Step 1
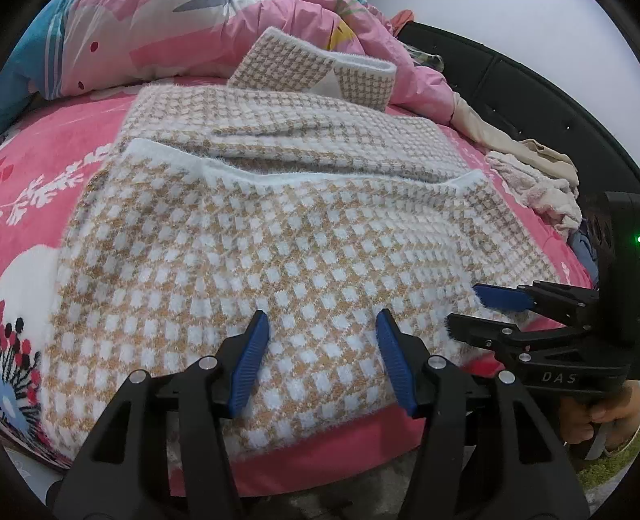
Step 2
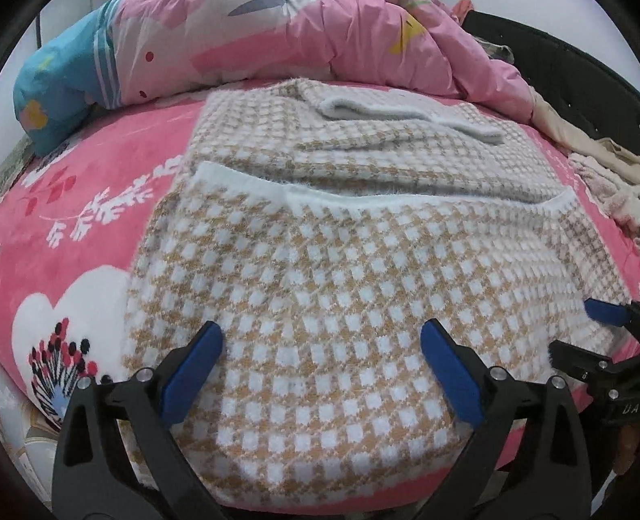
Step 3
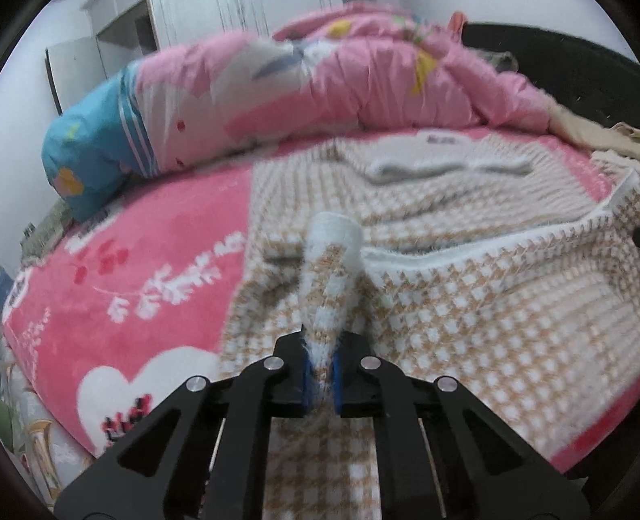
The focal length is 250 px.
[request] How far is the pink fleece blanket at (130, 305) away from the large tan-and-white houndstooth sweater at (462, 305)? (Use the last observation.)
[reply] Best guess: 12.4 inches.
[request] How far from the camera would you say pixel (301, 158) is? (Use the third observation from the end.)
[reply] Approximately 7.0 inches.
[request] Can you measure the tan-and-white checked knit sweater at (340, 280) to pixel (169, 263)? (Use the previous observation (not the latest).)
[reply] Roughly 3.7 inches.
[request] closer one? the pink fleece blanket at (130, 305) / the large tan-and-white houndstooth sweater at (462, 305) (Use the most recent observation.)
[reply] The large tan-and-white houndstooth sweater sits closer.
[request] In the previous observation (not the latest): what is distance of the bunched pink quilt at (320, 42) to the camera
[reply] It's roughly 12.2 inches from the lens.
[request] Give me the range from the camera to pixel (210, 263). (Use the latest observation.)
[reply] I'd estimate 9.6 inches.
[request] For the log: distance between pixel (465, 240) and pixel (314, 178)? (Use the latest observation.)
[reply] It comes to 6.0 inches.
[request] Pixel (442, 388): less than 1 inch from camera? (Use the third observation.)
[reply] No
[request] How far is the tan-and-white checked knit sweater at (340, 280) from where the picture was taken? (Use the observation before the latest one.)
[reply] I'd say 5.2 inches.
